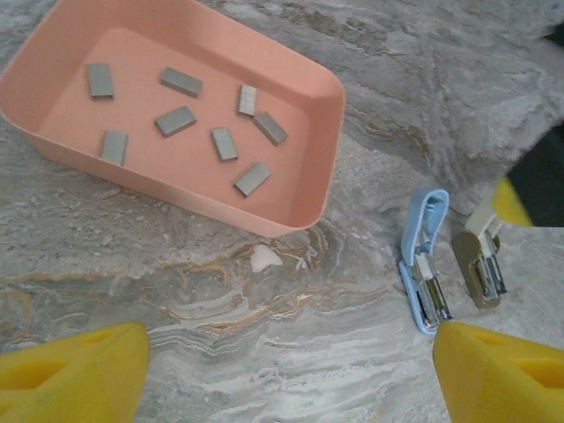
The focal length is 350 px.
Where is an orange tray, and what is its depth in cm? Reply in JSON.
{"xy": [327, 167], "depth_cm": 22.9}
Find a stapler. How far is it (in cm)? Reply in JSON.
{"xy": [421, 264], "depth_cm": 26.1}
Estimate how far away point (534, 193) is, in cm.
20.7
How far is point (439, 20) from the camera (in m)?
0.418
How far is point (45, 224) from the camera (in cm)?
19.2
